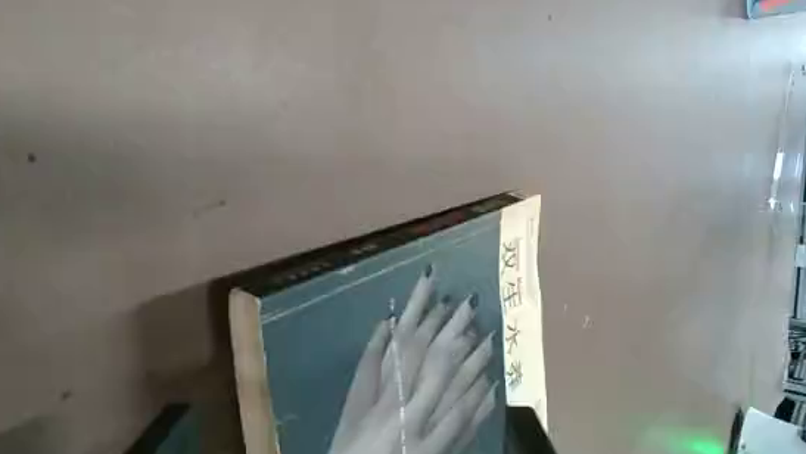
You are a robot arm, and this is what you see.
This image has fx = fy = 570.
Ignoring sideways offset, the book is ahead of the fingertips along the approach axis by six centimetres.
